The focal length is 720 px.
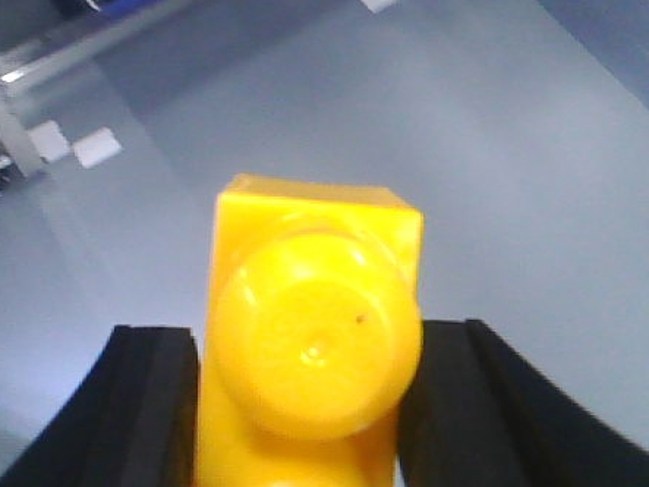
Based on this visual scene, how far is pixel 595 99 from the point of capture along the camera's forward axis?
1353 mm

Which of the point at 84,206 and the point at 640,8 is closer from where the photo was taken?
the point at 84,206

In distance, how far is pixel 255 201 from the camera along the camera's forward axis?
0.358 feet

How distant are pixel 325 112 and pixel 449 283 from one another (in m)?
0.366

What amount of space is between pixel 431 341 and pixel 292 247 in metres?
0.032

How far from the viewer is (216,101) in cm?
124.9

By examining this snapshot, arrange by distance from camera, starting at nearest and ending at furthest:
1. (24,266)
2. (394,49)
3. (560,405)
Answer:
(560,405)
(24,266)
(394,49)

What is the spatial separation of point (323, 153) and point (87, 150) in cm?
39.4

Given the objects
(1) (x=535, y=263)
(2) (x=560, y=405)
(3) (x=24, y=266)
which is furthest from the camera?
(1) (x=535, y=263)

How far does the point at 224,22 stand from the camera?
1.315m

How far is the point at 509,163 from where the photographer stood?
1.279 metres

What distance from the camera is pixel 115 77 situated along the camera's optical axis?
4.071 ft

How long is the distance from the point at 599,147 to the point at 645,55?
24.8cm

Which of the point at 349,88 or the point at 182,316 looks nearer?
the point at 182,316

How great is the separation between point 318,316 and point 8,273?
1106mm

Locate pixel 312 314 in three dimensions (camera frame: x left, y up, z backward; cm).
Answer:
(0.2, -0.9, -9.3)

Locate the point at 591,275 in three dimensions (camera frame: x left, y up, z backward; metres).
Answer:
(-0.434, -0.050, -1.219)

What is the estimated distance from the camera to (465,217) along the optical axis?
1229mm

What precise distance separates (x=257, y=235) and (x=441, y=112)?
123.6 cm

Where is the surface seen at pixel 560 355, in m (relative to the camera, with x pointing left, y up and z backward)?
(-0.363, -0.171, -1.161)

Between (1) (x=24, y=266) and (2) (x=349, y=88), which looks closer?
(1) (x=24, y=266)

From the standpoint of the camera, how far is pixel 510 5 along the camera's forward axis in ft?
4.650

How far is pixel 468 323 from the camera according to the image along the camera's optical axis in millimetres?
118
